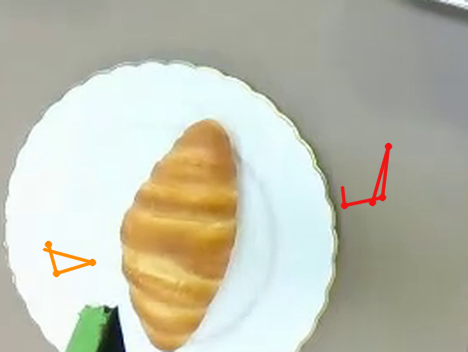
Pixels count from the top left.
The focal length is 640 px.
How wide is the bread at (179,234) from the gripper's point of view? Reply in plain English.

Probably around 65mm.

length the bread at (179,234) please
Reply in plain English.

It measures roughly 127mm.

